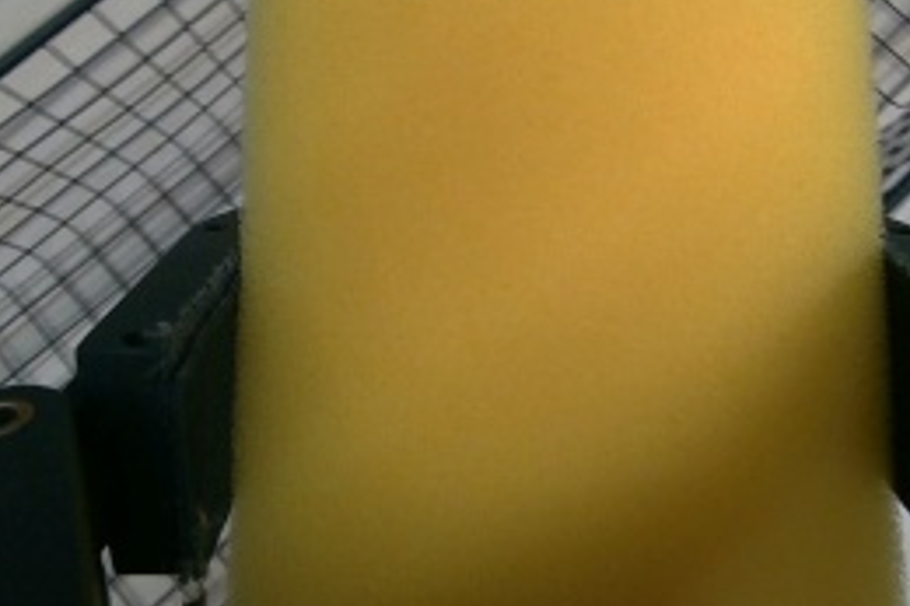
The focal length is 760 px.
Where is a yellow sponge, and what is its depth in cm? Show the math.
Location: (561, 236)
Edge pixels: (243, 231), (880, 231)
Size in the image = 880 - 243 = 637 px
Real size ~ 6.7 cm
Distance from the camera = focal length * real size / size in the image = 760 * 6.7 / 637 = 8.0 cm
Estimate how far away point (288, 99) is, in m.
0.077
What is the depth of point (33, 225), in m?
0.231
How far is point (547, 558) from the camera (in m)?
0.074
